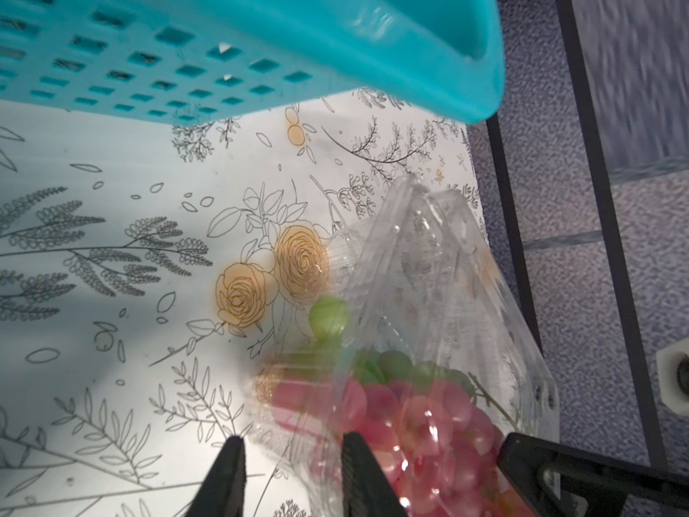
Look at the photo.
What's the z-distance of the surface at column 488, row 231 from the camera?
Close to 47.0 centimeters.
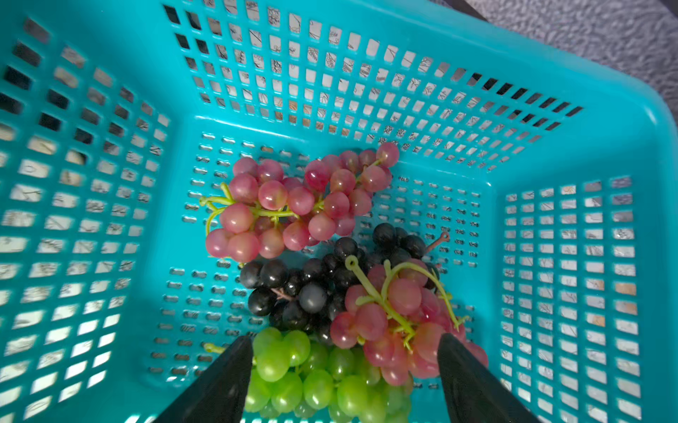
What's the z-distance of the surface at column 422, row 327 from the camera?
Close to 14.4 centimeters.
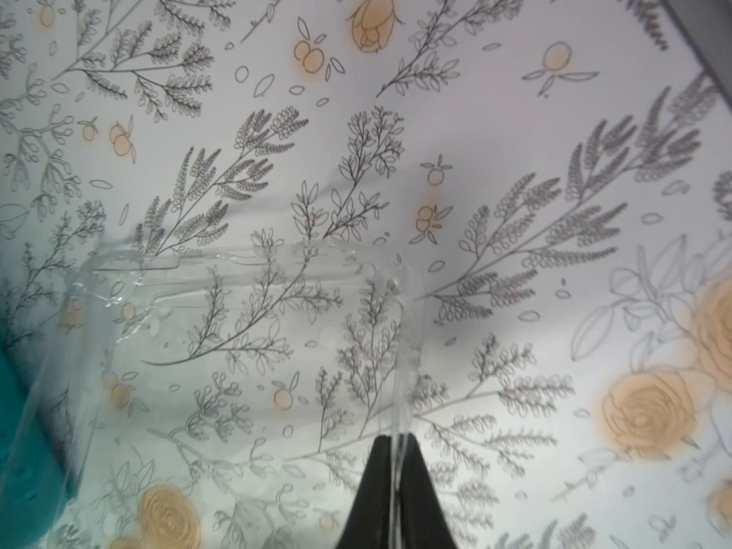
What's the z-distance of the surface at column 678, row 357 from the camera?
Close to 9.3 centimeters.
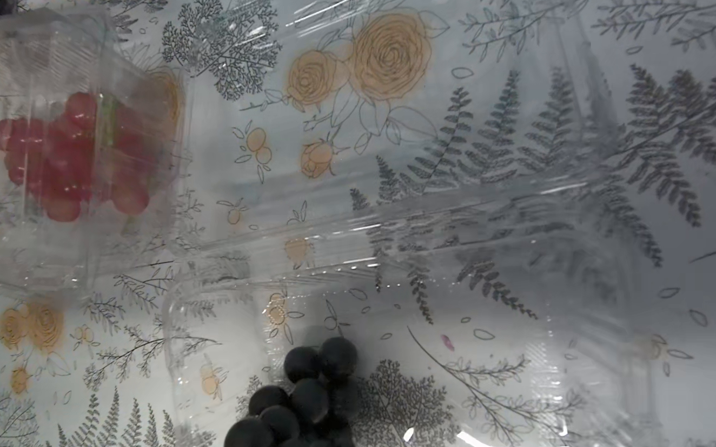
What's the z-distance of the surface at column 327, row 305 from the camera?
Close to 18.6 centimeters.
